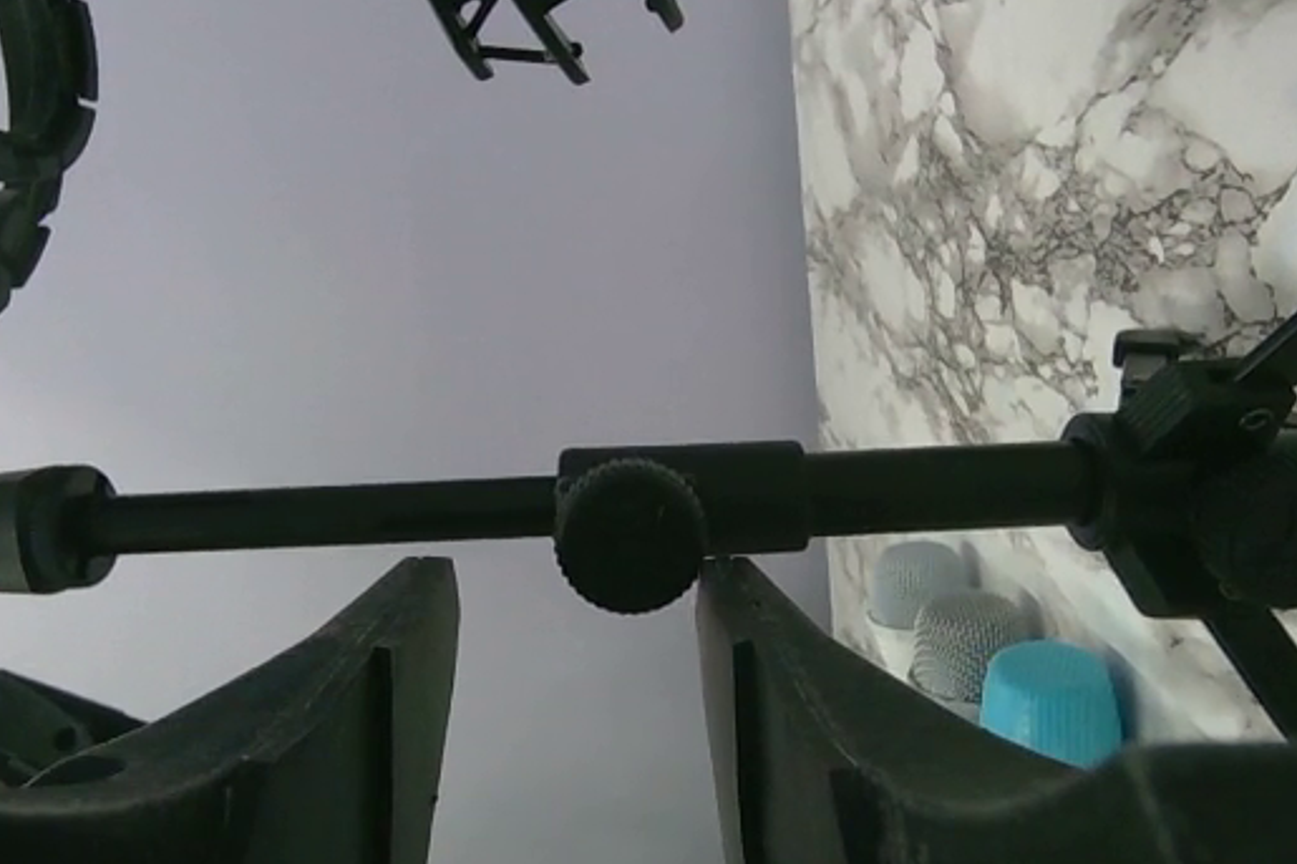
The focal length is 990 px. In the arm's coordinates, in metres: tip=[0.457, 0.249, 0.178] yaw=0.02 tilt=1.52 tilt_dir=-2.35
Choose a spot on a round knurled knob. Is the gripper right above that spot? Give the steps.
Round knurled knob: at (630, 525)
Spot straight below the gripper: (1175, 520)
Gap right in the picture ≈ -0.008 m
Gap up in the picture ≈ 0.015 m
Picture right, in the arm's axes = (cos(yaw), sin(yaw)) = (cos(0.02), sin(0.02)) = (1.000, 0.020)
Picture up, in the arm's axes = (-sin(yaw), cos(yaw)) = (-0.020, 1.000)
Move = gap right × picture right + gap up × picture up = -0.008 × (1.000, 0.020) + 0.015 × (-0.020, 1.000) = (-0.008, 0.015) m
Goal = tip + move = (0.457, 0.249) + (-0.008, 0.015) = (0.449, 0.264) m
Length of the move = √((-0.008)² + 0.015²) = 0.017 m
Lined up (within 0.02 m)? 0.017 < 0.02, so yes
